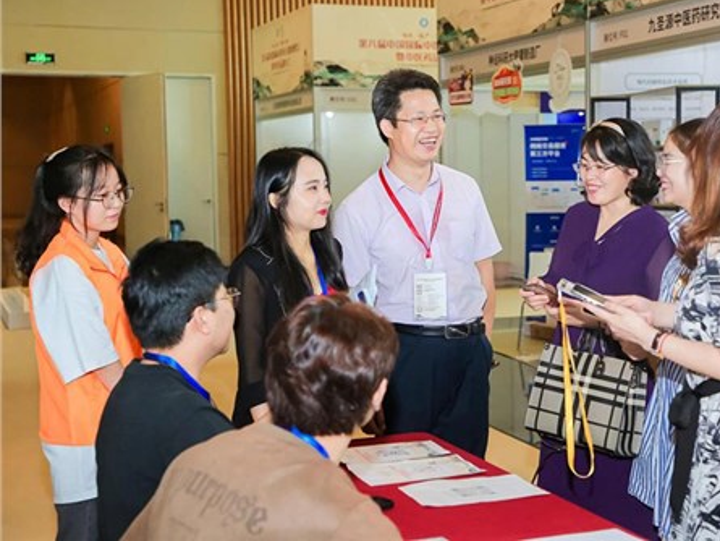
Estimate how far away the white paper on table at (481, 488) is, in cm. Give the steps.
Endpoints: (407, 496), (535, 485)
Real size: about 28.7 cm
Size in the image = sqrt((535 - 407)^2 + (496 - 485)^2) = 128 px
Focal length: about 1060 px
Depth = focal length * real size / size in the image = 1060 * 28.7 / 128 = 237.7 cm
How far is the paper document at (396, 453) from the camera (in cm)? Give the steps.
Endpoints: (342, 457), (446, 448)
Real size: about 27.1 cm
Size in the image = sqrt((446 - 342)^2 + (457 - 448)^2) = 104 px
Depth = focal length * real size / size in the image = 1060 * 27.1 / 104 = 276.2 cm
